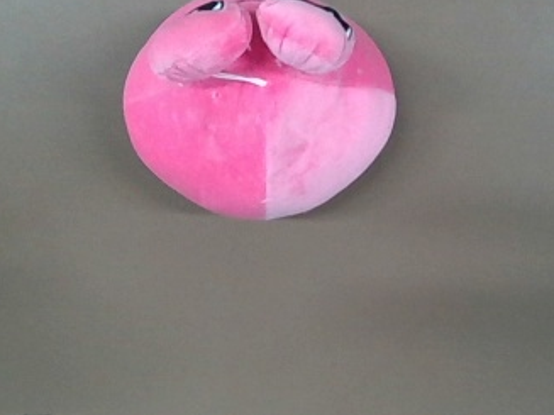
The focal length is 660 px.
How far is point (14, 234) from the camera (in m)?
0.531
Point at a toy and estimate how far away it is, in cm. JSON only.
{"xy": [261, 95], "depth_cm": 38.7}
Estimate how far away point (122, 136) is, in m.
0.511
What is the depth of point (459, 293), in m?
0.544
